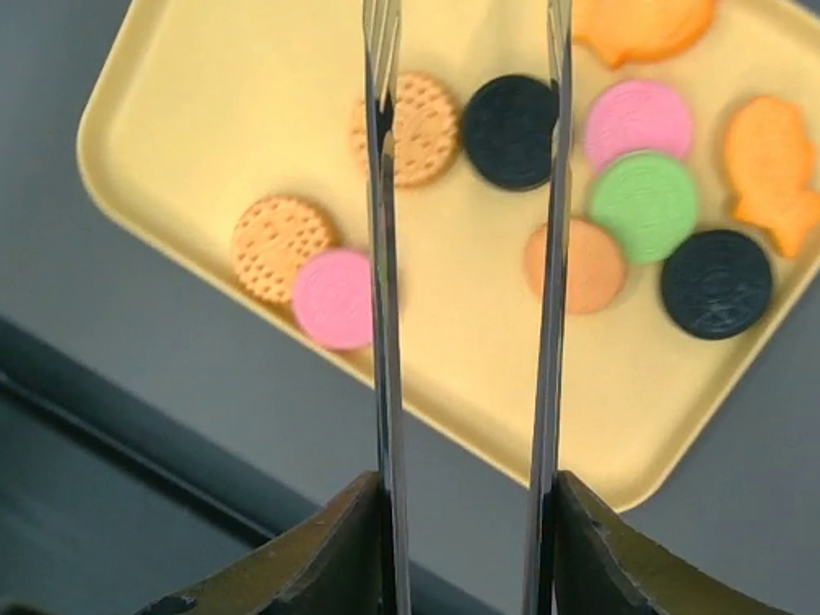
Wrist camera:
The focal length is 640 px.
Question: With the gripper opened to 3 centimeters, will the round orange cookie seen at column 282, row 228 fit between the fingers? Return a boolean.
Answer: false

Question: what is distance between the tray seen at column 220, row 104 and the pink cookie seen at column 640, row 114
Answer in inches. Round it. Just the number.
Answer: 7

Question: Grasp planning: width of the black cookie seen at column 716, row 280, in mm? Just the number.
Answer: 44

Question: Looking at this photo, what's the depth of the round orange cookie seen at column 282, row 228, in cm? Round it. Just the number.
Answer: 28

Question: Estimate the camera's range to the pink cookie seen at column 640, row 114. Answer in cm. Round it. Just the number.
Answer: 26

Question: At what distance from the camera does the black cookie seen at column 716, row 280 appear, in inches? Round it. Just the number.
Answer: 10

